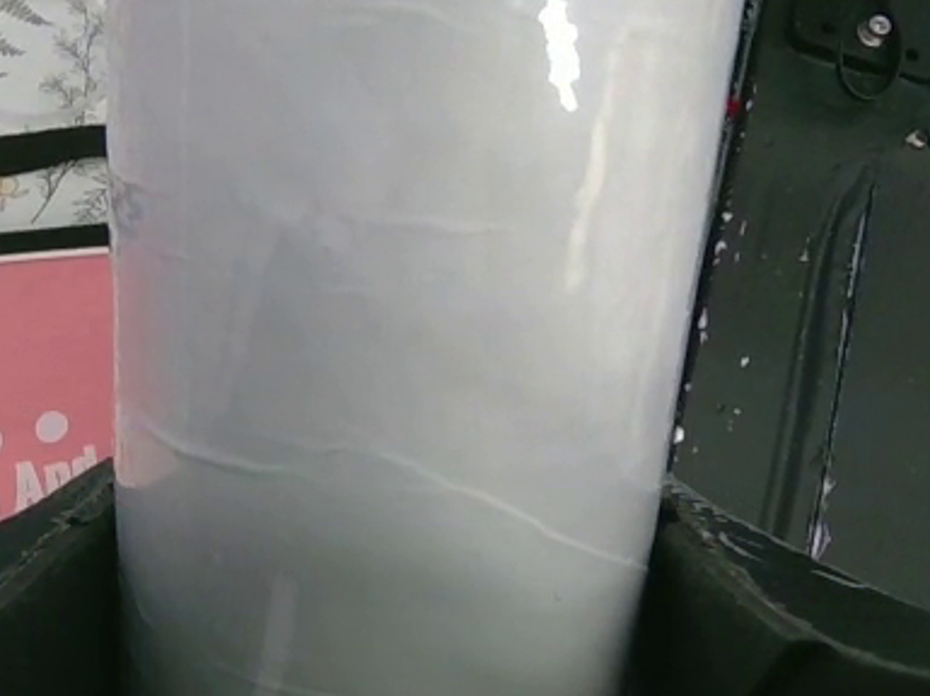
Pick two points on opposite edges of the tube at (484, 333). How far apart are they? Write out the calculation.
True span: about 5.6 cm
Opposite edges: (119, 333), (687, 333)
Span in the image = 687 - 119 = 568 px
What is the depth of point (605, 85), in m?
0.077
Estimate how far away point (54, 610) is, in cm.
9.3
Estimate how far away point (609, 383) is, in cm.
8.7
